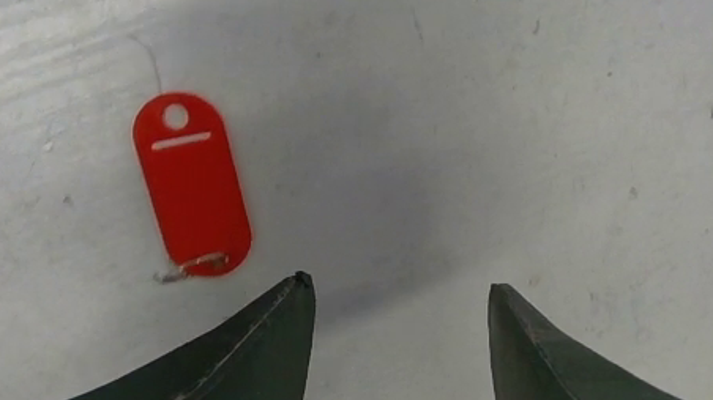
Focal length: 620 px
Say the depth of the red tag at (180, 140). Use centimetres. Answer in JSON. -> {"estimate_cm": 15.6}
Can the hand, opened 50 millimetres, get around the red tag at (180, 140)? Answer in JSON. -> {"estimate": true}
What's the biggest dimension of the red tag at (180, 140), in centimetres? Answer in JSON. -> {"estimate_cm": 4.9}
